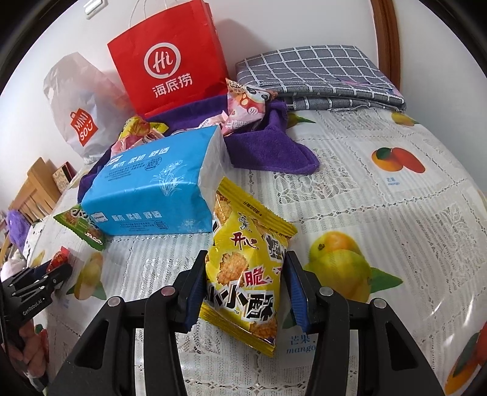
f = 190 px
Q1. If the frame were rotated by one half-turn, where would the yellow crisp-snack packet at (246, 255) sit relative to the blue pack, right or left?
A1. left

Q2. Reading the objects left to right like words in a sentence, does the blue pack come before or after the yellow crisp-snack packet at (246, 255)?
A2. before

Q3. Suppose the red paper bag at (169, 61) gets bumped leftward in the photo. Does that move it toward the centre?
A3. no

